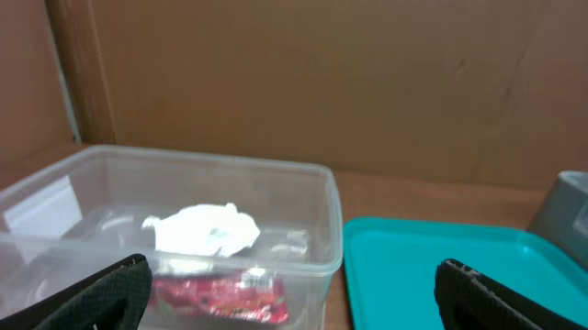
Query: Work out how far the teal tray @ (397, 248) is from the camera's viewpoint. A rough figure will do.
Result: 41 centimetres
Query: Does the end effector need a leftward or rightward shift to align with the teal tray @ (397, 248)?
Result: right
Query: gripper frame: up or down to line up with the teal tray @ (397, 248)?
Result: down
